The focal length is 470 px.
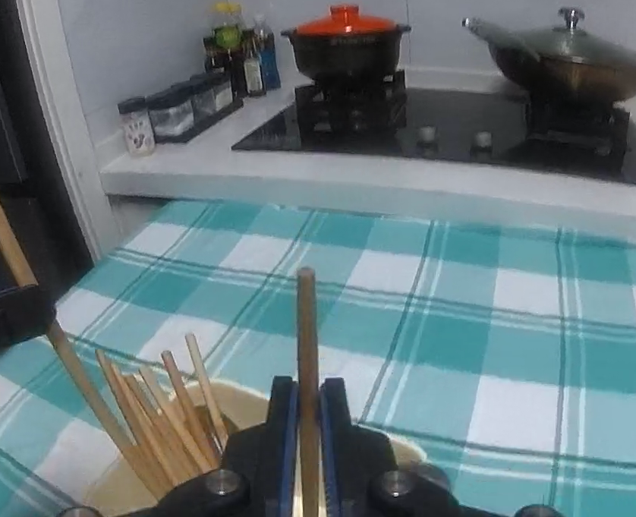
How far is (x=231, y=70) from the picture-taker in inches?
40.84

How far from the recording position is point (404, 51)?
1.049 m

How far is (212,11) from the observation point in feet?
3.425

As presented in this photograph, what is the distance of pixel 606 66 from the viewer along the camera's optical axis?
1.861 ft

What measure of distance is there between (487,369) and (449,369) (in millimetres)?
37

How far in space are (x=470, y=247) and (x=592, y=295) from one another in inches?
6.59

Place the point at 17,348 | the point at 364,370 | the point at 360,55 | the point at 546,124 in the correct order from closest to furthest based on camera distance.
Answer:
1. the point at 364,370
2. the point at 17,348
3. the point at 546,124
4. the point at 360,55

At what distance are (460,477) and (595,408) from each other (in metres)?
0.146

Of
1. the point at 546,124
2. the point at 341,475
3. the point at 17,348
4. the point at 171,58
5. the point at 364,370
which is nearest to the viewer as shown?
the point at 341,475

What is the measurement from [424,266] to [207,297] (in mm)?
262

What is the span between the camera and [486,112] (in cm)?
84.4

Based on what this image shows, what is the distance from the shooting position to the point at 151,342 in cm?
48.7

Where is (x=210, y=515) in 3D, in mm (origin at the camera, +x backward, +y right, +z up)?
(-70, -18, -44)

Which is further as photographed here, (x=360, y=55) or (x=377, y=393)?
(x=360, y=55)

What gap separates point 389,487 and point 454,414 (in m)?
0.330

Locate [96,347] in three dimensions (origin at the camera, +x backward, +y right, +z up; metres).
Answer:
(-0.486, -0.253, -0.101)

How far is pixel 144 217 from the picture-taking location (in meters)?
0.845

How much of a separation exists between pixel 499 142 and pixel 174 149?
0.584 metres

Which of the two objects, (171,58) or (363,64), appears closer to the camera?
(363,64)

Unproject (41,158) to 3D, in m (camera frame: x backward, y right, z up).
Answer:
(-0.748, -0.515, 0.190)

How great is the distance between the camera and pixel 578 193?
55.9 cm

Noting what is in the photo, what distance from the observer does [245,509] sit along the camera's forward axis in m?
0.075

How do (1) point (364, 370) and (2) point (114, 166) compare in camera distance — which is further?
(2) point (114, 166)
